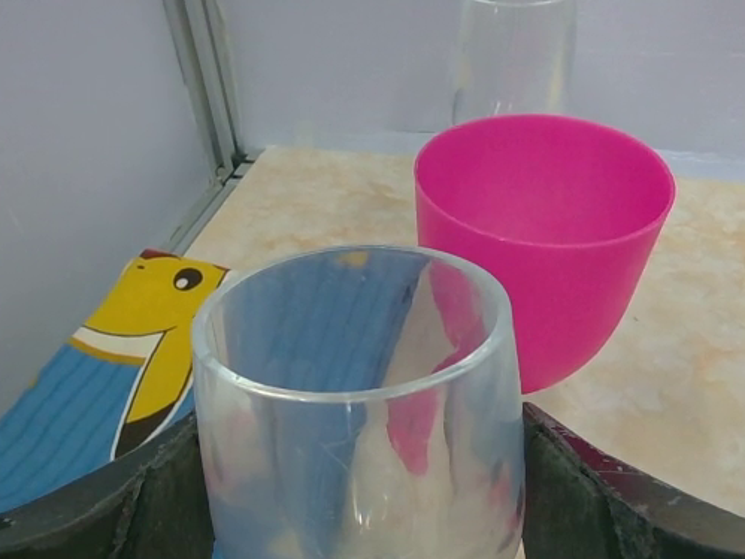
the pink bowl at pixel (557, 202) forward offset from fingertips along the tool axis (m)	0.11
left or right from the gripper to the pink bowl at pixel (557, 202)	right
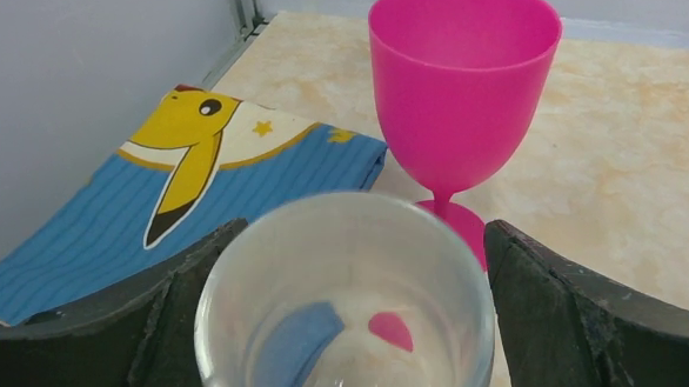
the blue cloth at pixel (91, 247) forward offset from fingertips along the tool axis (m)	0.07
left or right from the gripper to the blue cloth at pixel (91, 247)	left
